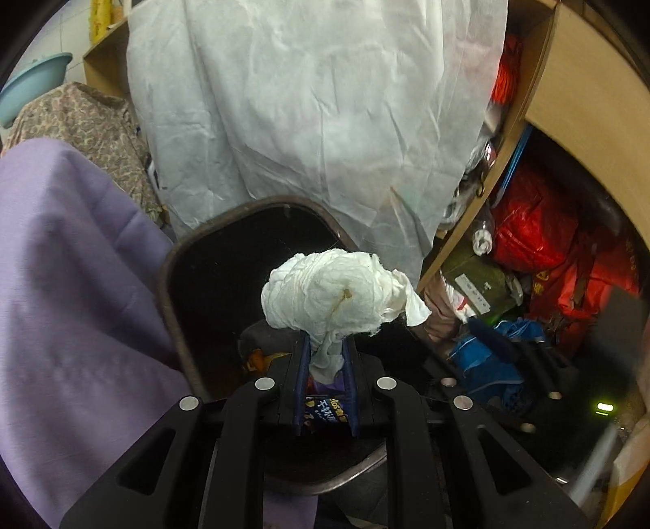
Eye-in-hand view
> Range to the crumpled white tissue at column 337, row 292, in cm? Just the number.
10.9
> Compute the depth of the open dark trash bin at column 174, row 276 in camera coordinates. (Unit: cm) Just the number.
23.9
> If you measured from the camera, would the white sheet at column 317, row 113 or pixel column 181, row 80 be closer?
white sheet at column 317, row 113
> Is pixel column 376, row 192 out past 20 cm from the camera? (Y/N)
Y
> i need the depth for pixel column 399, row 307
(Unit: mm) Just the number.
113
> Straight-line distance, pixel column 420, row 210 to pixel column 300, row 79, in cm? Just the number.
21.4
